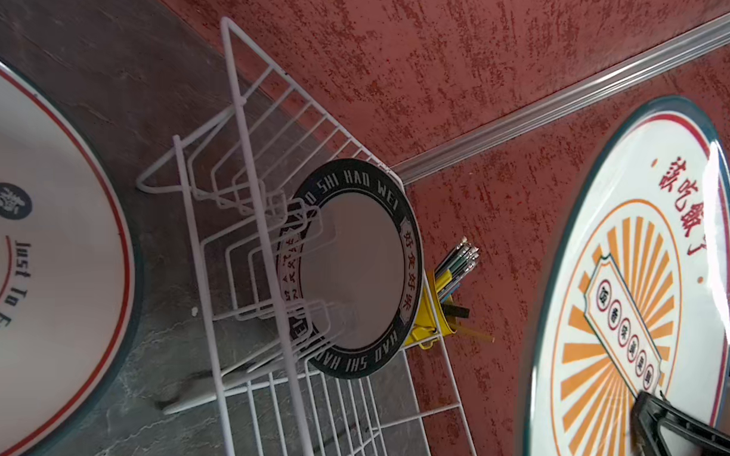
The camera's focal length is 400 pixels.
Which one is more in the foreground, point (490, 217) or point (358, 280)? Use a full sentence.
Checking point (490, 217) against point (358, 280), the one with less depth is point (358, 280).
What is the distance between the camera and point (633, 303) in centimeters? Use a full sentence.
Measured from the camera, point (633, 303) is 16.6 cm away.
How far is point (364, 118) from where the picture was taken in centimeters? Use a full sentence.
Looking through the camera, point (364, 118) is about 67.7 cm away.
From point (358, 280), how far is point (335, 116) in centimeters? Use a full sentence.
From point (358, 280) to point (335, 116) it is 36.5 cm.
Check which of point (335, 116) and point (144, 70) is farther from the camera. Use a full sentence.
Of point (335, 116) and point (144, 70), the more remote from the camera is point (335, 116).
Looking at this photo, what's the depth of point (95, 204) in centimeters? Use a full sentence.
Point (95, 204) is at a depth of 26.5 cm.
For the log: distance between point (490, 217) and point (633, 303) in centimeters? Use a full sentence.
From point (490, 217) to point (633, 303) it is 61.1 cm.
